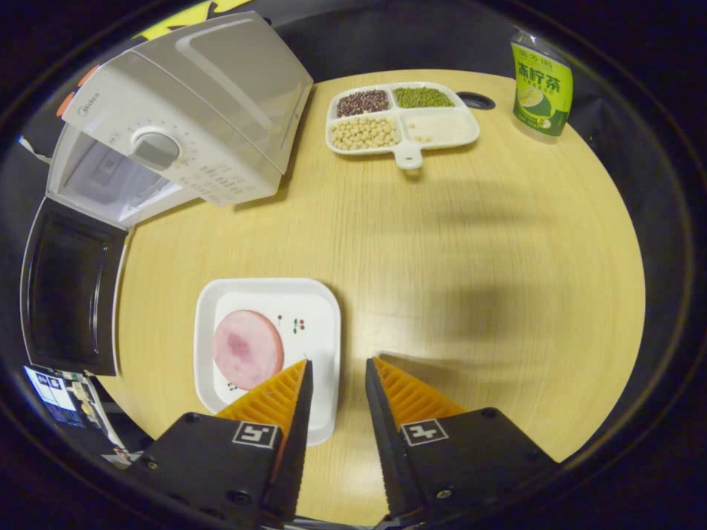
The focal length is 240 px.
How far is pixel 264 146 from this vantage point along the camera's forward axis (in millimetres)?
174

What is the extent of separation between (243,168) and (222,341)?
0.169 m

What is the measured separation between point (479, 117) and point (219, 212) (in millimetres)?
326

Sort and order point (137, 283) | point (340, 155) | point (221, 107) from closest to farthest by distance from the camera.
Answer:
point (221, 107)
point (340, 155)
point (137, 283)

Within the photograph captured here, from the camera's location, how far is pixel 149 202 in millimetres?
246

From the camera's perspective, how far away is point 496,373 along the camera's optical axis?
126mm

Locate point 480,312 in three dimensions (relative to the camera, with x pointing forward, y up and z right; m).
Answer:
(0.143, -0.036, 0.088)

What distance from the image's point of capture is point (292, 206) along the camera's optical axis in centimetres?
21.1

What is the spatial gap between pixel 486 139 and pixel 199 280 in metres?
0.348

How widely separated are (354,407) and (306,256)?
14.3cm

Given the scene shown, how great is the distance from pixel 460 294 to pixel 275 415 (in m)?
0.138

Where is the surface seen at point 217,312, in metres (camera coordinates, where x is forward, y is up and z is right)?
(0.197, -0.052, -0.131)

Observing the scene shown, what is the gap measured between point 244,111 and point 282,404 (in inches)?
9.29

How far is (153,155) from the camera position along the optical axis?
102 millimetres

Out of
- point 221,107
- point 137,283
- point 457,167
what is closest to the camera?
point 221,107

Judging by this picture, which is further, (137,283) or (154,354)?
(137,283)

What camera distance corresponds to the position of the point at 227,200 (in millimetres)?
203

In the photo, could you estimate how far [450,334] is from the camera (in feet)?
0.476

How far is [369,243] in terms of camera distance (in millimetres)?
180

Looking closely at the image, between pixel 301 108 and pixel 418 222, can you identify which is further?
pixel 301 108

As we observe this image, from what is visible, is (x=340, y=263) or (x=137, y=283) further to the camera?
(x=137, y=283)

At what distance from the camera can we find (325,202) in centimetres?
20.1

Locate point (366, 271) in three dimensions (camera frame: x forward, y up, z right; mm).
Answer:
(175, -5, 9)
